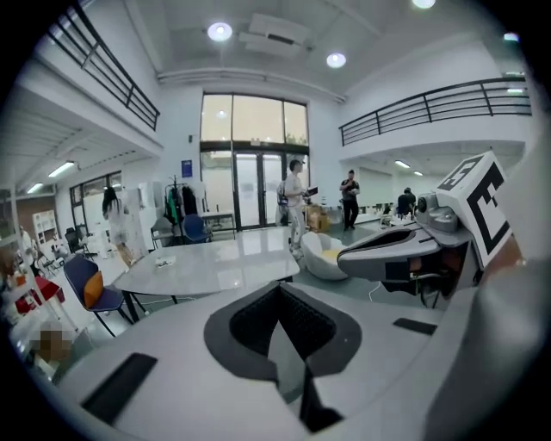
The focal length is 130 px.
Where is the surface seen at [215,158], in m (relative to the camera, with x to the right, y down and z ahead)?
(-1.822, -1.755, 3.405)

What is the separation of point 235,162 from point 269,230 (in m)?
2.324

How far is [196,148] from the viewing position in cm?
288.5

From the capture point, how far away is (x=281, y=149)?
399.5 cm

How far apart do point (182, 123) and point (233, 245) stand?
385.9 centimetres

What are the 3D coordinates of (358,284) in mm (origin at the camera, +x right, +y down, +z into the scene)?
(1078, 884, 1465)

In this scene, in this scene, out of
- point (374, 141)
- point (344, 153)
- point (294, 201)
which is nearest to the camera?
point (294, 201)

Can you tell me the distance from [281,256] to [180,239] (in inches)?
128.97

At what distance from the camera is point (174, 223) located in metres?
2.764

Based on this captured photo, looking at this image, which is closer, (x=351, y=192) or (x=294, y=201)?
(x=294, y=201)

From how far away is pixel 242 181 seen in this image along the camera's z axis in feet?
12.616

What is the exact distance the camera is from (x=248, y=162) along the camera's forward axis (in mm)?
3791

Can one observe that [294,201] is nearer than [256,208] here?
Yes

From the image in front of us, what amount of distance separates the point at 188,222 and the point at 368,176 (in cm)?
692.7

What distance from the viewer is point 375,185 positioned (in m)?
5.364

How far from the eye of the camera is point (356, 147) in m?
3.759

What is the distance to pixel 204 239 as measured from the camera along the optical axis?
2458 millimetres

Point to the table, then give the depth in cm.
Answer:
[215,263], 78.6 cm
